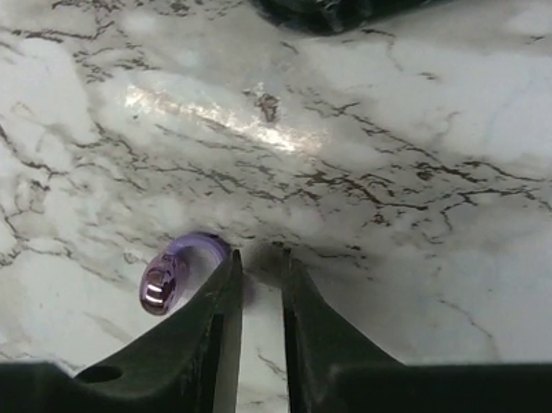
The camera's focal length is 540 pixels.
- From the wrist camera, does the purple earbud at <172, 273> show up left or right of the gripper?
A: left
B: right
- A
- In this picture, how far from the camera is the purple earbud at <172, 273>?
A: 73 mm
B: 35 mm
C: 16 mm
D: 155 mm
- D
